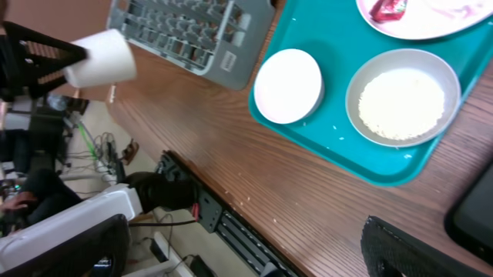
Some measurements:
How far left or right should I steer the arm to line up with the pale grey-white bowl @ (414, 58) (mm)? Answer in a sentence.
Relative to the jaws, the side-to-side position of the pale grey-white bowl @ (414, 58) is 209 mm to the right.

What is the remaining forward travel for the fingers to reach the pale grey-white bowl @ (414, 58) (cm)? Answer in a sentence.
The pale grey-white bowl @ (414, 58) lies ahead of the gripper tips, along the gripper axis, by 24.9 cm.

